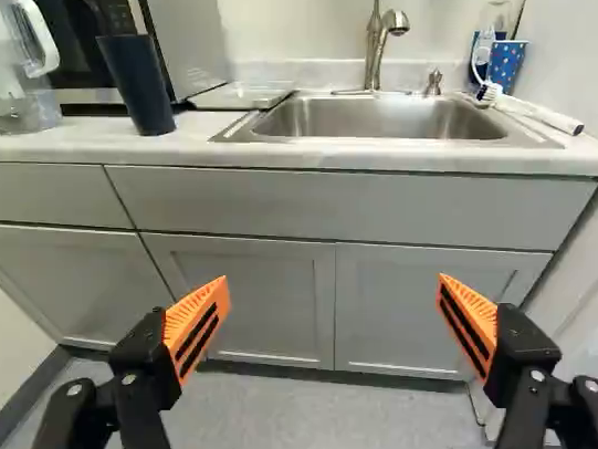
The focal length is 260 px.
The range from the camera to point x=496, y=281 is 48 cm.
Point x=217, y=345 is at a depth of 80 cm.
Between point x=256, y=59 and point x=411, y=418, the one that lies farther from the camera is point x=256, y=59.
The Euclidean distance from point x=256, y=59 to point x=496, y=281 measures 93 cm.
